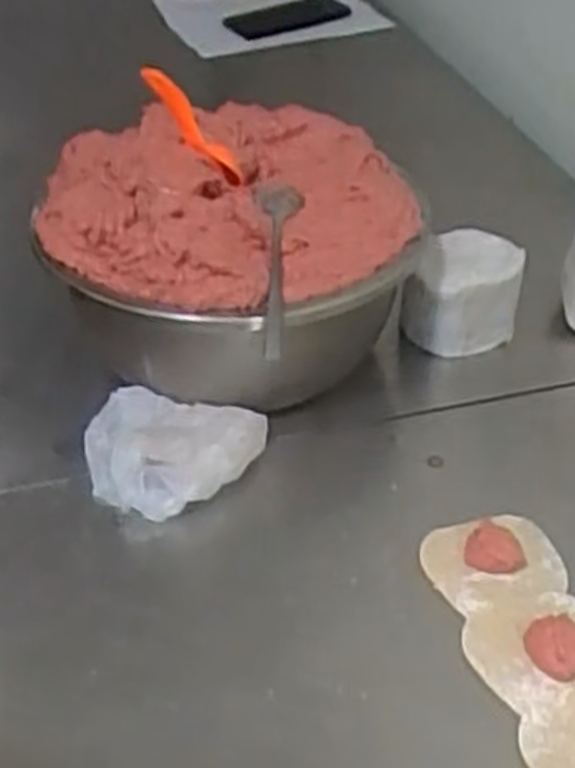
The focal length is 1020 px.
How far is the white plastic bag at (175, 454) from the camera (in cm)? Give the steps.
Endpoints: (83, 447), (265, 447)
True size ≈ 12.5 cm
Size in the image = 265 - 83 = 182 px
Depth = focal length · true size / size in the image = 1020 · 12.5 / 182 = 70.1 cm
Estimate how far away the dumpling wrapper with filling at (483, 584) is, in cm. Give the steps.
Endpoints: (426, 577), (554, 546)
True size ≈ 8.3 cm
Size in the image = √((554 - 426)² + (577 - 546)²) = 132 px
Depth = focal length · true size / size in the image = 1020 · 8.3 / 132 = 64.1 cm
